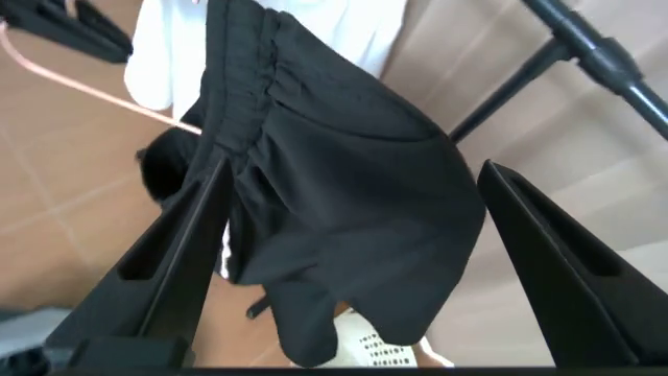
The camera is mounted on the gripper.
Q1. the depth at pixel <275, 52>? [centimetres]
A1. 20.7 cm

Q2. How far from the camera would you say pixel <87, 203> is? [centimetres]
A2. 113.6 cm

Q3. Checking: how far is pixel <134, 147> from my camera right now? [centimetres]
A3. 127.2 cm

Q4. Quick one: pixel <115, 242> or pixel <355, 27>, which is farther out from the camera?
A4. pixel <115, 242>

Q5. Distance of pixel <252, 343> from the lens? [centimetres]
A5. 113.8 cm

